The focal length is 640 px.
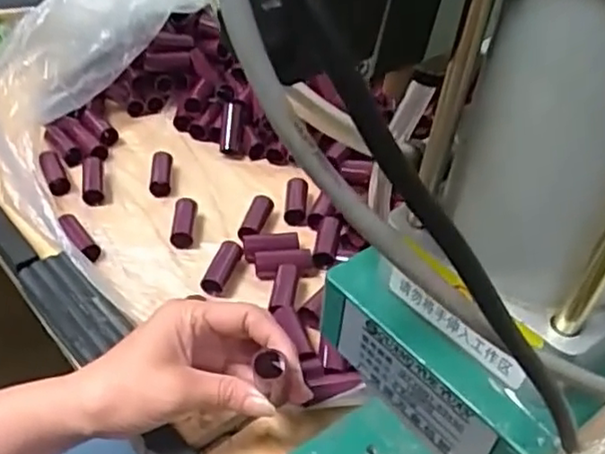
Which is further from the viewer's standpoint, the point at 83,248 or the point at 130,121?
the point at 130,121

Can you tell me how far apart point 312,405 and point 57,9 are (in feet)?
1.439

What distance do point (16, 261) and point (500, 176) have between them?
1.351ft

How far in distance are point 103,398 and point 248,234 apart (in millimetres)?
216

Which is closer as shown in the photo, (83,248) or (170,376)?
(170,376)

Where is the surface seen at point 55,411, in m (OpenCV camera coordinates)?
(-0.143, 0.107, 0.354)

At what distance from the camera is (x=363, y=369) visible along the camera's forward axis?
23.7cm

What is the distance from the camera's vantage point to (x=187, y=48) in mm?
679

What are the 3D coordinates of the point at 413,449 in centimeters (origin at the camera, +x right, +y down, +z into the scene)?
(6.6, 13.4, 37.5)

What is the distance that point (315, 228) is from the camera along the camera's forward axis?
0.571m

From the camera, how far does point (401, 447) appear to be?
37.5 centimetres

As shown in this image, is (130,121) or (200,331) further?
(130,121)

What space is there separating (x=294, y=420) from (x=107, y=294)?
0.170 m

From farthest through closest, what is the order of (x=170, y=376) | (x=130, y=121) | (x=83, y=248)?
(x=130, y=121)
(x=83, y=248)
(x=170, y=376)

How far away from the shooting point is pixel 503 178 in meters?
0.189

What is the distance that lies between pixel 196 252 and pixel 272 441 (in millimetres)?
183

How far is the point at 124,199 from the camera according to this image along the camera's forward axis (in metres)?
0.584

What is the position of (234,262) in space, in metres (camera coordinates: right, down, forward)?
(-0.057, 0.031, 0.531)

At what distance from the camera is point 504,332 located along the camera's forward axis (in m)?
0.157

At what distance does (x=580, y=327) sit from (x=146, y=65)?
22.37 inches

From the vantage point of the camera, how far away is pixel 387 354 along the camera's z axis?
0.726 ft

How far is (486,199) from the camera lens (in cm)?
19.5

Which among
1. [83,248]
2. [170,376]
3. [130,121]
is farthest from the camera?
[130,121]
